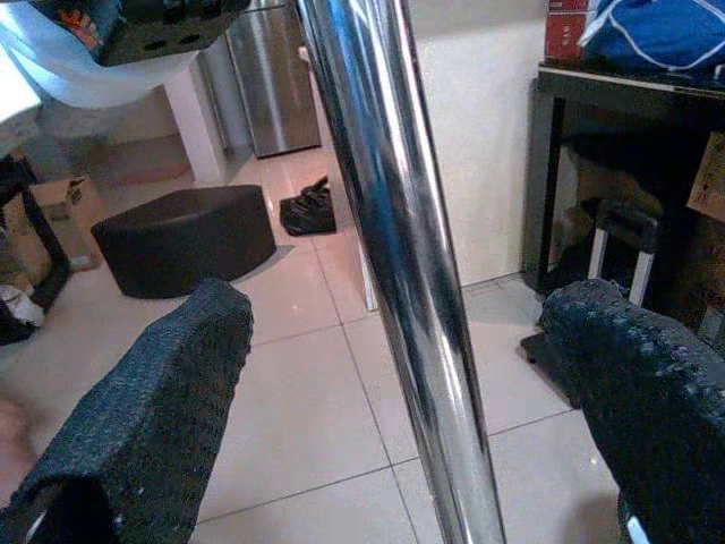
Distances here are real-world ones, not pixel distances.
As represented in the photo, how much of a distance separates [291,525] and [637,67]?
3.730 ft

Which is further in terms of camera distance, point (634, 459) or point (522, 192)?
point (522, 192)

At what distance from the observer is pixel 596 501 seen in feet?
2.730

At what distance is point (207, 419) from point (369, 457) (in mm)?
996

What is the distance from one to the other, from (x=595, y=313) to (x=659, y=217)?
0.948m

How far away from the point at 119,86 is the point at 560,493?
38.27 inches

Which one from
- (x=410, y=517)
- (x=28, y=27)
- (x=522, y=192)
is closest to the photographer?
(x=28, y=27)

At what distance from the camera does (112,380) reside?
0.066 metres

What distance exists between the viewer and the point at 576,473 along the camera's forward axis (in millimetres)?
879

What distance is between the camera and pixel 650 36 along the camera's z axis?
85.2 centimetres

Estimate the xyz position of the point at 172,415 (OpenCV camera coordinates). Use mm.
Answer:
(-28, 22, 67)

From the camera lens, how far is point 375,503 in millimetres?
906

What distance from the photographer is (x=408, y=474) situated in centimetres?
94.2

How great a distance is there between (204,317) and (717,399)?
0.079m

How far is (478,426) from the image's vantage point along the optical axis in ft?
0.394

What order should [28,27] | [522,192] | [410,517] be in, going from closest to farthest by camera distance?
[28,27]
[410,517]
[522,192]

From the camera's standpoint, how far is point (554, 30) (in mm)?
1069

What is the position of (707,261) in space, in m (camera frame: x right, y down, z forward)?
(0.700, -0.010, 0.918)

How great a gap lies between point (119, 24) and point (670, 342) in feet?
0.422

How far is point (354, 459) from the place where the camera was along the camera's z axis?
99.5cm

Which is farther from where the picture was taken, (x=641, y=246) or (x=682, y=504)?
(x=641, y=246)

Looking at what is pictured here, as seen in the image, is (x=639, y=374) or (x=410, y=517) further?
(x=410, y=517)

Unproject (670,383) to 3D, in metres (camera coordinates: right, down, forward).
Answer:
(0.045, 0.017, 0.066)
